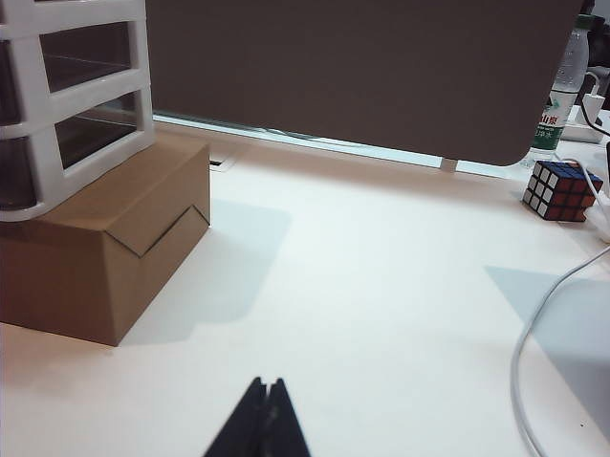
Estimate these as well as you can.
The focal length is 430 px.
Measured in 3D, the distance from pixel (23, 335) to pixel (407, 57) is 53.6 cm.
The z-distance from the camera to pixel (304, 161) is 63.2 cm.
Pixel (222, 421) lies at a distance from pixel (398, 362) of about 12.8 cm.
Pixel (23, 335) sits 29.6 cm from the camera.
